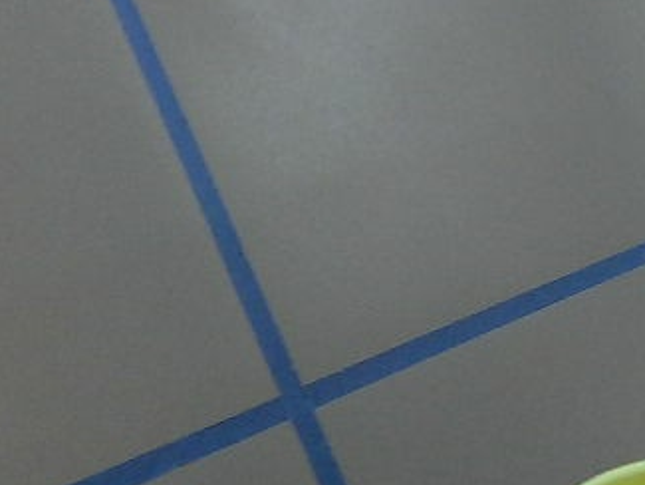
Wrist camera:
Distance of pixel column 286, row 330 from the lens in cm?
38.0
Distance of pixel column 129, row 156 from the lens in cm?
40.3
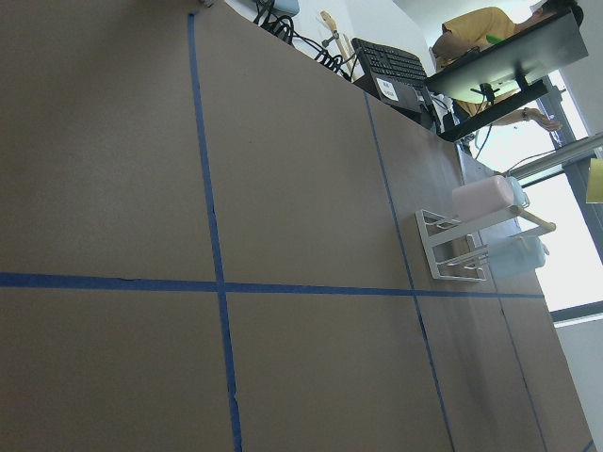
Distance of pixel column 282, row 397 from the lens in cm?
44.2
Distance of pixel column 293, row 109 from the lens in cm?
64.1
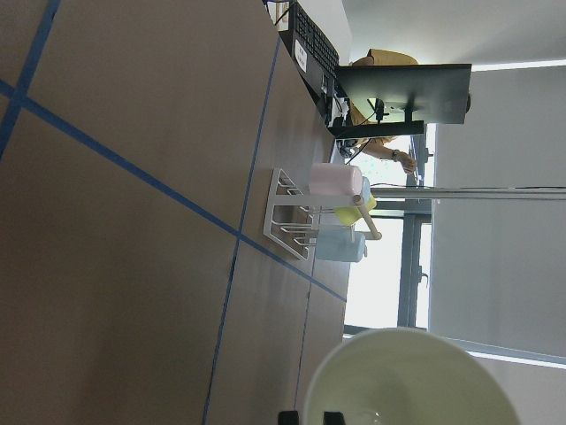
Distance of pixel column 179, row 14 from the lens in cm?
51.0
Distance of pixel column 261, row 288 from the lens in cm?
76.1
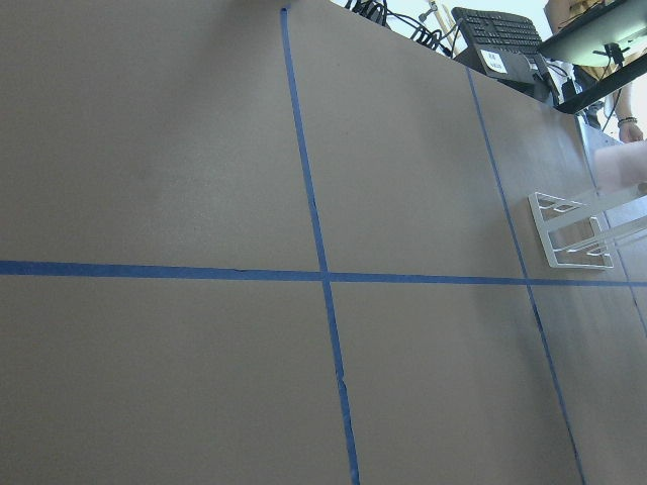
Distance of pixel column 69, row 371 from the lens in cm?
31.9
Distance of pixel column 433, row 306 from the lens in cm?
56.9
